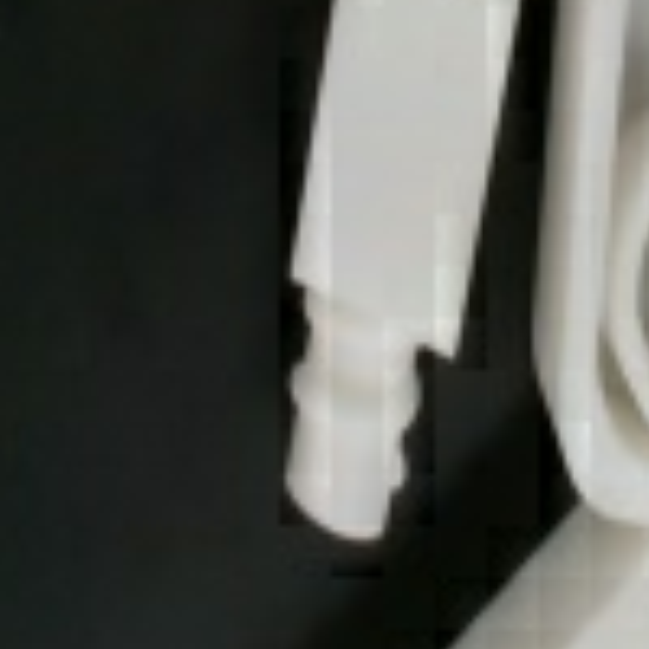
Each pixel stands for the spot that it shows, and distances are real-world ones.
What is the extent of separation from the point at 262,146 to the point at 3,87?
1.96 inches

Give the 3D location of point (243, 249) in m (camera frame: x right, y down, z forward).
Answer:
(-0.016, -0.009, 0.211)

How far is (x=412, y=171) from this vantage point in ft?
0.582

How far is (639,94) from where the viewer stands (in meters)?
0.203

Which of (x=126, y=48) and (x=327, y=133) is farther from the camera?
(x=126, y=48)

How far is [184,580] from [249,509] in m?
0.016

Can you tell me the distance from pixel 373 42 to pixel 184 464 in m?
0.070

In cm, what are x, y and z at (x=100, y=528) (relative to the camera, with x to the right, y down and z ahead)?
(-4.6, 2.4, 21.9)

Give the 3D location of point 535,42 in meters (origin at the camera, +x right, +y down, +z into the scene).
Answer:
(0.042, -0.032, 0.203)

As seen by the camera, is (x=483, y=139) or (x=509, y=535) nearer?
(x=483, y=139)

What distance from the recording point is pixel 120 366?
21.4cm

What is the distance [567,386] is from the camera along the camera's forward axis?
179 millimetres

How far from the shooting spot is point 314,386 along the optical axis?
189 mm

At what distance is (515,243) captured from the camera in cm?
20.9

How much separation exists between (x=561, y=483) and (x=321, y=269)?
0.220ft

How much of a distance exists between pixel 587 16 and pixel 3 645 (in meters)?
0.138

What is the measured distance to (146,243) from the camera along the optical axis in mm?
211

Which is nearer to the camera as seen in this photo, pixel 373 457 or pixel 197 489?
pixel 373 457

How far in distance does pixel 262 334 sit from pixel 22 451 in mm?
50

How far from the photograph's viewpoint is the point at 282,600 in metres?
0.220

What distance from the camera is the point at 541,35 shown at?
203mm
